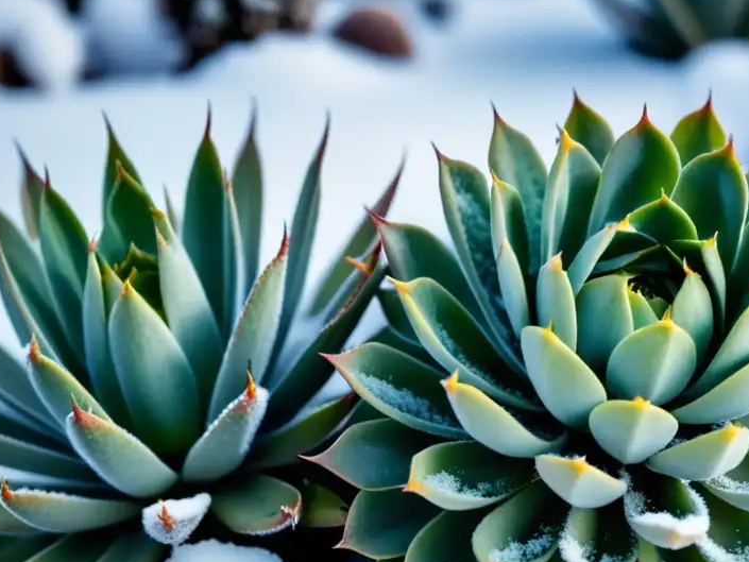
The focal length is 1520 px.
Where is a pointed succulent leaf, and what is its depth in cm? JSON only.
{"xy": [153, 374], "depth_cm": 46.6}
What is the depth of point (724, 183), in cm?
45.6
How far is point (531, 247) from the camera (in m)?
0.47
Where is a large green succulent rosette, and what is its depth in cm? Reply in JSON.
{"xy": [640, 413], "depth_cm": 40.7}
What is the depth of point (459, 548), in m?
0.44
